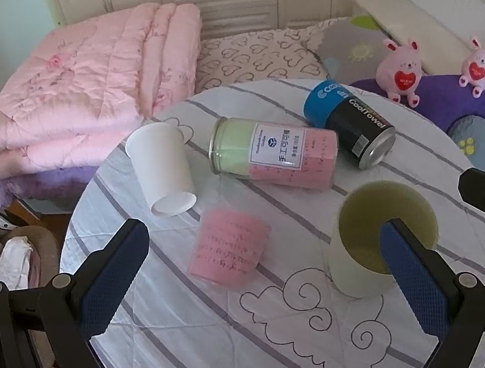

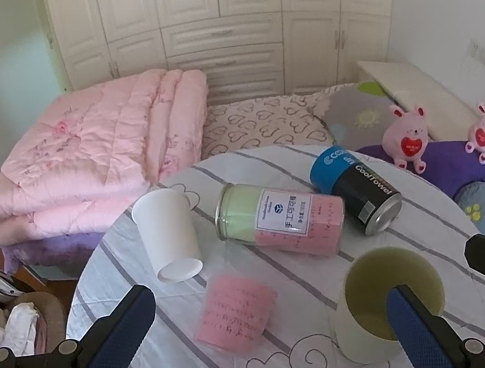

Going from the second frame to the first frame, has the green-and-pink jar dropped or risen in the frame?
risen
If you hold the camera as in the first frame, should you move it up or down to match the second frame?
up
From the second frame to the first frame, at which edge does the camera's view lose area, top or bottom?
top
